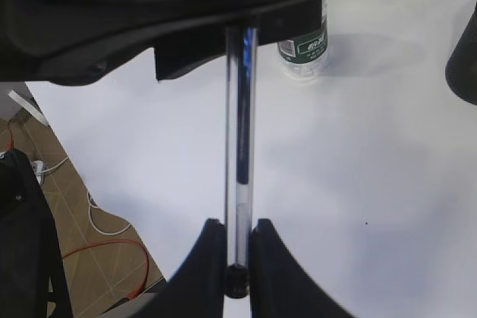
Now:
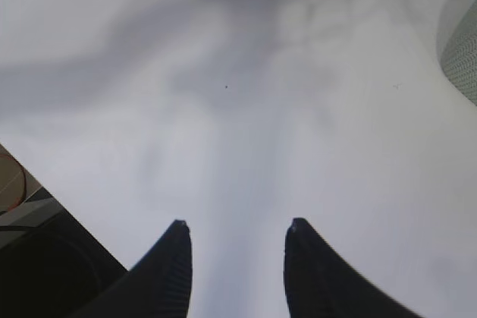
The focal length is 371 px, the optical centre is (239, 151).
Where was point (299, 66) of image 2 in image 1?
[450, 207]
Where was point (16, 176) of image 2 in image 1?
[142, 263]
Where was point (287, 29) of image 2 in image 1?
[434, 167]
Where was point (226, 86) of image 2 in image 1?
[364, 221]
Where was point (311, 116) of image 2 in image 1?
[465, 266]
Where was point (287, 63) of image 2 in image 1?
[434, 202]
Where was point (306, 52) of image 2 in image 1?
[458, 192]
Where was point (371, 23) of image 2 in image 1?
out of view
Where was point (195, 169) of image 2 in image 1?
hidden
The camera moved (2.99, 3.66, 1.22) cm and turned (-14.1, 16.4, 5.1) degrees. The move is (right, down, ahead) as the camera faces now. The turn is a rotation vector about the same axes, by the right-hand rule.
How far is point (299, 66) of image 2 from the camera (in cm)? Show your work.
In image 1: (450, 207)
Lens distortion: small
Corrected for the turn = (450, 207) rotated by (14.1, -16.4, -5.1) degrees = (326, 101)
Parallax in y = 101 - 66 = 35 px
Pixels from centre = 101 - 151 = -50 px
Depth = (focal length * move down - pixels from centre * move ahead) / parallax = (371 * 3.66 - (-50) * 1.22) / 35 = (1357.86 - (-61)) / 35 = 1418.86 / 35 = 40.5 cm
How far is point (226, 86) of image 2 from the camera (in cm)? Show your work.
In image 1: (364, 221)
Lens distortion: small
Corrected for the turn = (364, 221) rotated by (14.1, -16.4, -5.1) degrees = (254, 121)
Parallax in y = 121 - 86 = 35 px
Pixels from centre = 121 - 151 = -30 px
Depth = (focal length * move down - pixels from centre * move ahead) / parallax = (371 * 3.66 - (-30) * 1.22) / 35 = (1357.86 - (-36.6)) / 35 = 1394.46 / 35 = 39.8 cm
